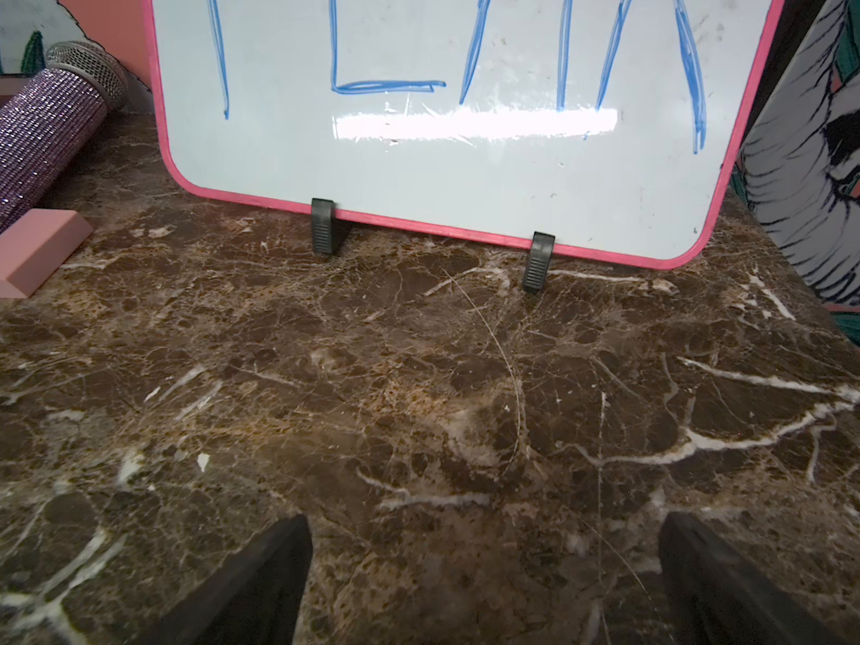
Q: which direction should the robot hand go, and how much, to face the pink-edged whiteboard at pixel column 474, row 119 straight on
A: 0.4 cm to the left / 9.6 cm up.
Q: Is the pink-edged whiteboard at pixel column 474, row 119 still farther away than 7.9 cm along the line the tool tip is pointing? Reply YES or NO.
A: YES.
